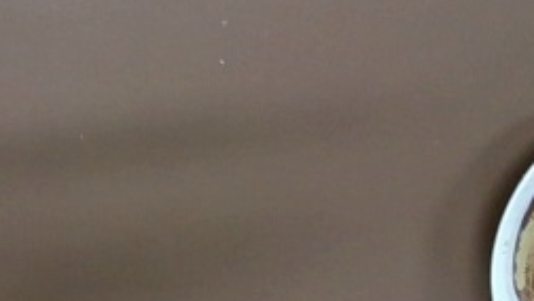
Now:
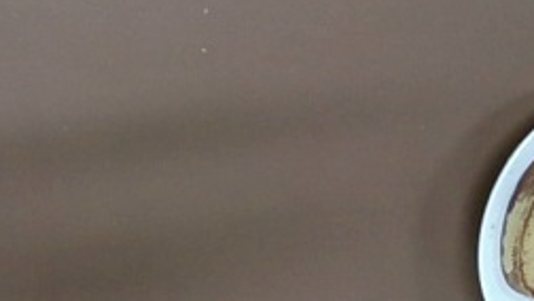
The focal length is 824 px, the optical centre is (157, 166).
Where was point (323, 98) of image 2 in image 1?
[339, 112]
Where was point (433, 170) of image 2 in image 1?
[447, 186]
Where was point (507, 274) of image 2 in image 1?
[519, 291]
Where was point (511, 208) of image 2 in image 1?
[525, 225]
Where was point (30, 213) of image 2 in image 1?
[45, 220]
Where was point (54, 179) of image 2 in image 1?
[69, 187]
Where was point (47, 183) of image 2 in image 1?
[62, 191]
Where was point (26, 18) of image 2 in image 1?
[45, 25]
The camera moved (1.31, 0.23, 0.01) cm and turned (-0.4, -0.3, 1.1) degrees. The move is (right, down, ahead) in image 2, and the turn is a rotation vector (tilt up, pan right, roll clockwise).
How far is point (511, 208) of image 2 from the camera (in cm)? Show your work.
Same point in image 1: (525, 225)
Lens distortion: small
Corrected for the turn = (525, 225) rotated by (0.4, 0.3, -1.1) degrees = (531, 212)
Parallax in x = 531 - 511 = 20 px
Pixels from centre = 531 - 157 = 374 px
Depth = (focal length × move right - pixels from centre × move ahead) / parallax = (824 × 1.31 - 374 × 0.01) / 20 = (1079.44 - 3.74) / 20 = 1075.7 / 20 = 53.8 cm
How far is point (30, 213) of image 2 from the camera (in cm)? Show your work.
Same point in image 1: (45, 220)
Lens distortion: small
Corrected for the turn = (45, 220) rotated by (0.4, 0.3, -1.1) degrees = (50, 216)
Parallax in x = 50 - 30 = 20 px
Pixels from centre = 50 - 157 = -107 px
Depth = (focal length × move right - pixels from centre × move ahead) / parallax = (824 × 1.31 - (-107) × 0.01) / 20 = (1079.44 - (-1.07)) / 20 = 1080.51 / 20 = 54.0 cm
